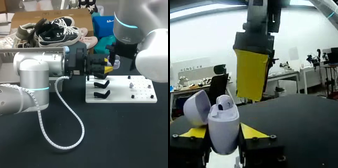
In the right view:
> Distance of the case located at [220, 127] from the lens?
I'd estimate 0.1 m.
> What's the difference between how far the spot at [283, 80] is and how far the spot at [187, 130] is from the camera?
It's 2.8 m farther away.
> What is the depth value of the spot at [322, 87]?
Roughly 3.6 m from the viewpoint.
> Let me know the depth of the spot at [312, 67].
It's roughly 2.9 m from the lens.
